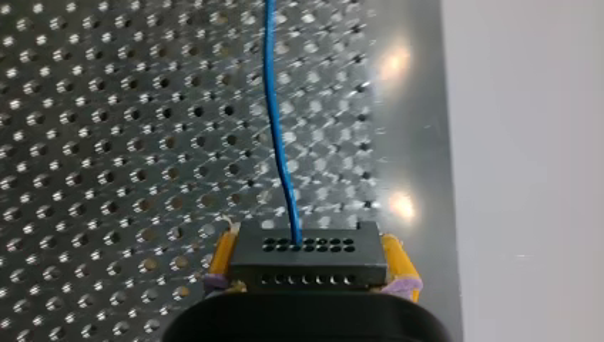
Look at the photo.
From the point at (222, 131), how far is the point at (200, 242) in cm? Just the number. Answer: 7.5
Give me the depth of the point at (252, 173). [cm] Just the number. Answer: 28.7
What distance separates the point at (200, 242) from the camera in cm? Just the number. Answer: 28.5
depth of the point at (418, 144)
[cm] Just the number. Answer: 29.8
What depth does the camera see the point at (382, 66) at in cm? Just the number. Answer: 29.5
Tell me the distance from the viewpoint to the point at (84, 44). [cm] Just the number. Answer: 27.6
